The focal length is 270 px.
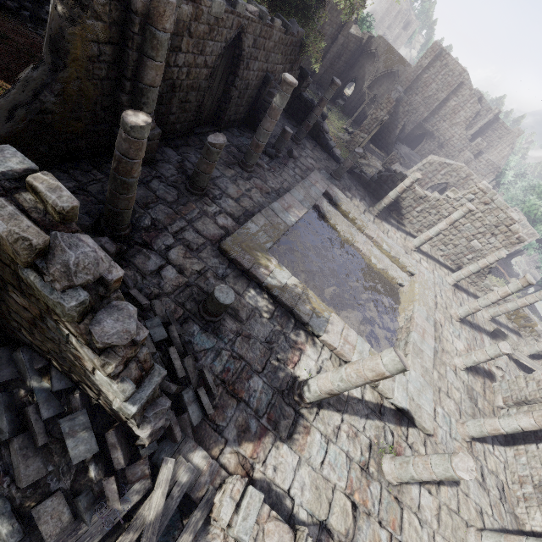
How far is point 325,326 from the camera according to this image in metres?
9.12

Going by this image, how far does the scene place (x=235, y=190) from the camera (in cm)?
1112

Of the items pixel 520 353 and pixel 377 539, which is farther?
pixel 520 353

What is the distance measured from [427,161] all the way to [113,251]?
30.2 meters

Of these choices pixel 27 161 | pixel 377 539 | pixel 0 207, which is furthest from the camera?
pixel 377 539

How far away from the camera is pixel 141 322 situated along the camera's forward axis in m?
6.16

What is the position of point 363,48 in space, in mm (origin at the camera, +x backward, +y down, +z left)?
(-38875, -31890, -13303)

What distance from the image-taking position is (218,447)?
229 inches

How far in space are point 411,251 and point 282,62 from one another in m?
13.2

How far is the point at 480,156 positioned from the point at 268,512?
52658 mm

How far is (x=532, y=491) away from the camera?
32.7ft

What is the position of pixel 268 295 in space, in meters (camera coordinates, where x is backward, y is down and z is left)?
(-9.05, 0.83, 0.07)

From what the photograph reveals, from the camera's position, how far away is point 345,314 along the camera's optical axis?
11.0 metres

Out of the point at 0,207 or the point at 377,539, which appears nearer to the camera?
the point at 0,207

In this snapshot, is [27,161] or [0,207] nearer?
[0,207]

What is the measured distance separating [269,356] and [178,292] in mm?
3111

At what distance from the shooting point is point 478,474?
9766 mm

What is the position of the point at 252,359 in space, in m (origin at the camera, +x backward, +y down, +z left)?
(-7.39, 2.41, 0.50)

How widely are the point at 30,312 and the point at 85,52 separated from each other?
19.6 ft

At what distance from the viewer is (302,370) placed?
26.4ft

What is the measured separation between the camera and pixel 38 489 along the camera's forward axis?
405 cm

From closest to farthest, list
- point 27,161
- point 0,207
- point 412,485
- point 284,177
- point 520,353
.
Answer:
1. point 0,207
2. point 27,161
3. point 412,485
4. point 284,177
5. point 520,353

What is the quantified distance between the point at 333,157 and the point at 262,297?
1481cm
